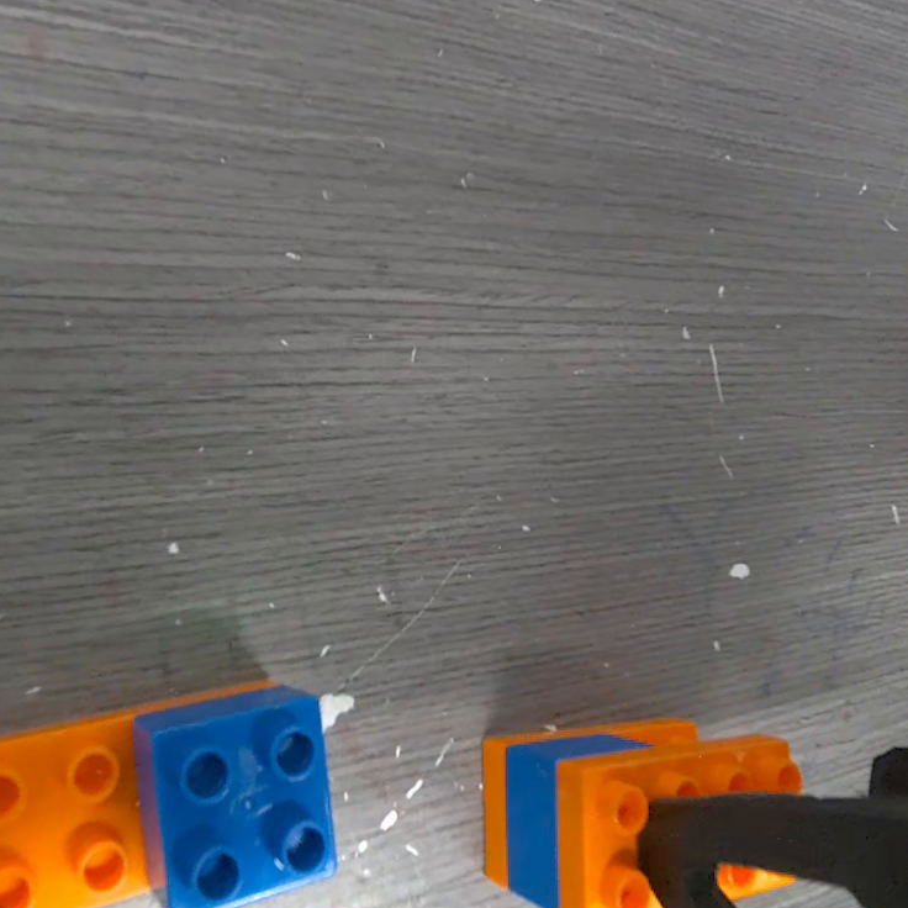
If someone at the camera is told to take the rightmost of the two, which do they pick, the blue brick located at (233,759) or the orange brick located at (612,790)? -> the orange brick
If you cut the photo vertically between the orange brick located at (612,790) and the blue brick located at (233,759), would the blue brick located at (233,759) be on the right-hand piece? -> no
